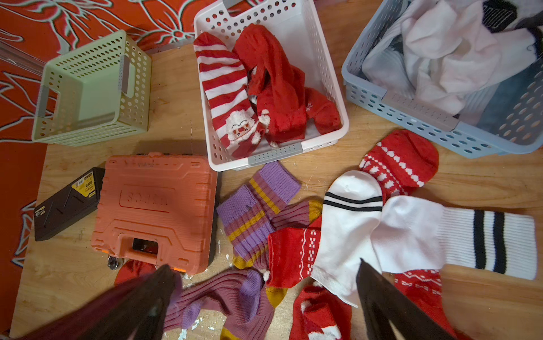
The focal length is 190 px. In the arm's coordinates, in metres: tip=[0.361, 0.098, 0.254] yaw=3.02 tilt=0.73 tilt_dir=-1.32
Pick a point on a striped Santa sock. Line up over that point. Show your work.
Striped Santa sock: at (240, 128)
Spot straight below the gripper: (309, 230)
Error right in the picture ≈ -0.110 m
Error up in the picture ≈ 0.160 m
Picture right, in the arm's axes = (cos(yaw), sin(yaw)) = (cos(3.02), sin(3.02)) = (-0.993, 0.121)
Picture up, in the arm's axes = (-sin(yaw), cos(yaw)) = (-0.121, -0.993)
Move = error right · picture right + error up · picture up = -0.110 · (-0.993, 0.121) + 0.160 · (-0.121, -0.993) = (0.090, -0.172) m
Target = tip + move = (0.361, 0.098) + (0.090, -0.172) = (0.451, -0.074) m
Length of the move = √(0.090² + (-0.172)²) = 0.194 m
Lined up to begin with (within 0.02 m)? 0.194 ≥ 0.02, so no
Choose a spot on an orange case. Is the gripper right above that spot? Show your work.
Orange case: at (157, 199)
Spot straight below the gripper: (309, 230)
Error right in the picture ≈ -0.276 m
Error up in the picture ≈ 0.046 m
Picture right, in the arm's axes = (cos(yaw), sin(yaw)) = (cos(3.02), sin(3.02)) = (-0.993, 0.121)
Picture up, in the arm's axes = (-sin(yaw), cos(yaw)) = (-0.121, -0.993)
Move = error right · picture right + error up · picture up = -0.276 · (-0.993, 0.121) + 0.046 · (-0.121, -0.993) = (0.269, -0.079) m
Target = tip + move = (0.361, 0.098) + (0.269, -0.079) = (0.630, 0.019) m
Length of the move = √(0.269² + (-0.079)²) = 0.280 m
Lined up (within 0.02 m)? 0.280 ≥ 0.02, so no
